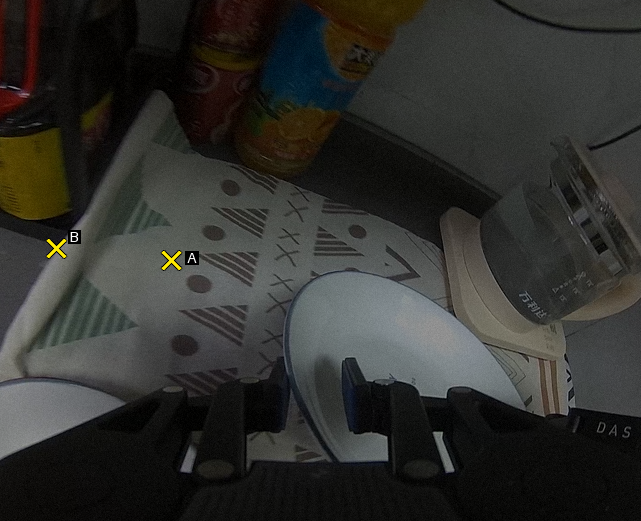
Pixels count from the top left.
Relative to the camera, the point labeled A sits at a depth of 9.1 inches.
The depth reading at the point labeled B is 7.7 inches.
